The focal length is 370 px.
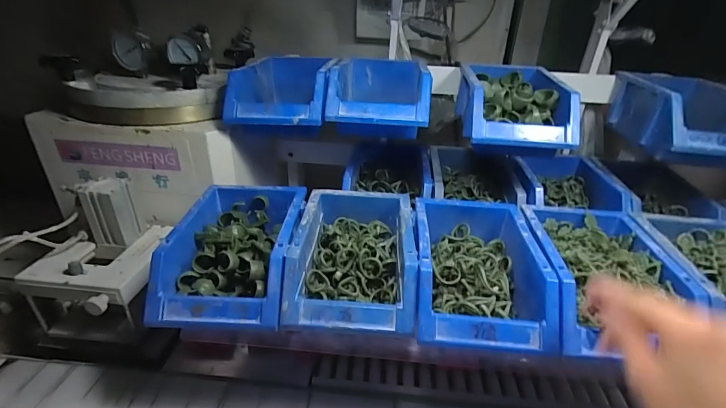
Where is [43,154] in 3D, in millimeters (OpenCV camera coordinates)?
(-415, -65, 479)

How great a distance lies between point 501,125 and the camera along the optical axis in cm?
44.5

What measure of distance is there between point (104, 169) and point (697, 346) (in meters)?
0.613

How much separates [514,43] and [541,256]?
0.626 metres

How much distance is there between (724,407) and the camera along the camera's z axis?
0.186 m

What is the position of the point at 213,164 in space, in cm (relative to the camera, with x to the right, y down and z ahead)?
(-19.4, -5.1, 47.9)

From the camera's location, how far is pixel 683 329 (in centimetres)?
21.1

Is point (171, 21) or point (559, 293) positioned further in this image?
point (171, 21)

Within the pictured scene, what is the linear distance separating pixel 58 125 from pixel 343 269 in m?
0.405

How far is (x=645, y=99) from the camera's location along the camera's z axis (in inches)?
18.92

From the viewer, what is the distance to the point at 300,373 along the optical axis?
1.470 ft

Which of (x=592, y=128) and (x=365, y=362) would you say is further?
(x=592, y=128)

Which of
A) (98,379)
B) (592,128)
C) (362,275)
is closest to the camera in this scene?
(362,275)

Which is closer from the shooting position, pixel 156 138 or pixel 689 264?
pixel 689 264

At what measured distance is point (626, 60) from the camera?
119.7 cm

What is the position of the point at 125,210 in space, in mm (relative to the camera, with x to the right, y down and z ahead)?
(-297, 8, 459)

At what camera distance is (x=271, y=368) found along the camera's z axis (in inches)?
18.06

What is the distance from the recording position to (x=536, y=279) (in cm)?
35.2

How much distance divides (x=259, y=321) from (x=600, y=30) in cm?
58.9

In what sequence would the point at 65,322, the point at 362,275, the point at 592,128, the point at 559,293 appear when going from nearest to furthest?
the point at 559,293
the point at 362,275
the point at 65,322
the point at 592,128

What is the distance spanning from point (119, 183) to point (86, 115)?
11.6cm

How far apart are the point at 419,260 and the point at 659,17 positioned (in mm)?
1316

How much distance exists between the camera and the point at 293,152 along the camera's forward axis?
645mm
